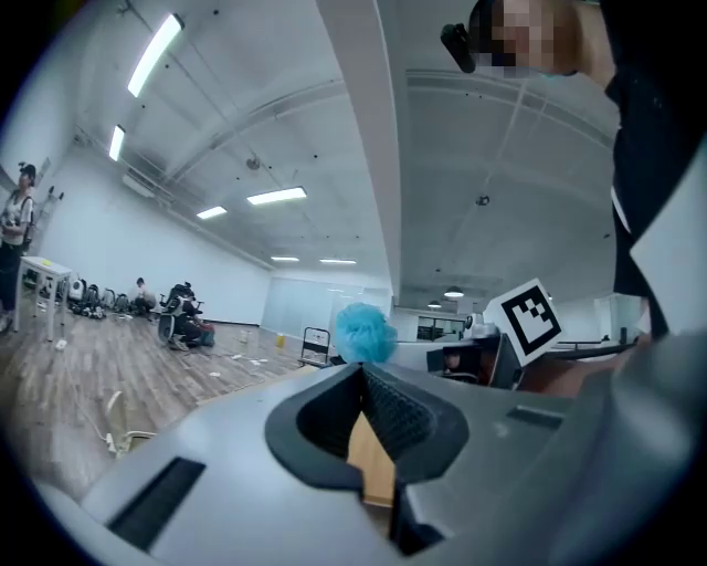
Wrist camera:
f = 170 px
Order pixel x=359, y=222 and pixel x=220, y=363 by distance to the camera: which is closest? Reply in plain English.
Answer:
Pixel x=220, y=363, by the look of it.
Is pixel x=352, y=164 farther from the camera than pixel x=386, y=304?
Answer:
nope
which one closer to camera, pixel x=301, y=231 or pixel x=450, y=207? Reply in plain English.
Answer:
Going with pixel x=450, y=207.
At what distance from the camera does pixel x=492, y=205 appear? Reply in plain English.
Answer:
2.53 m from the camera.
Between pixel x=492, y=205 and pixel x=352, y=164, what's the distance? Reply in plain English.
Answer:
That's roughly 2.74 m.
